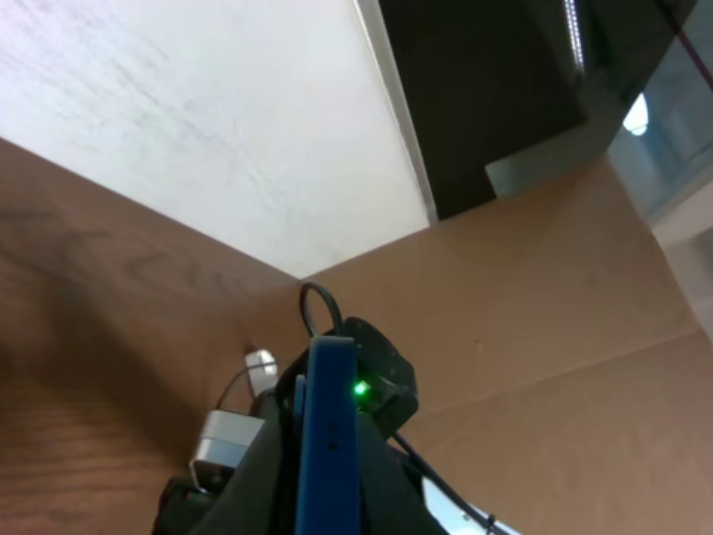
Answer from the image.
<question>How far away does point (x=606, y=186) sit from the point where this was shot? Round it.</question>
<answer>about 105 centimetres</answer>
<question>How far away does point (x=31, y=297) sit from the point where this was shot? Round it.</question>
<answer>about 41 centimetres</answer>
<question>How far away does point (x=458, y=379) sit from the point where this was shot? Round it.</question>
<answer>about 107 centimetres</answer>
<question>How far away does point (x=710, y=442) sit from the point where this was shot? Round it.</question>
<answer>about 92 centimetres</answer>
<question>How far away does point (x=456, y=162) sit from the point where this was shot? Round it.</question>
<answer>about 91 centimetres</answer>
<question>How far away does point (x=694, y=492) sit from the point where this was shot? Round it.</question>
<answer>about 91 centimetres</answer>
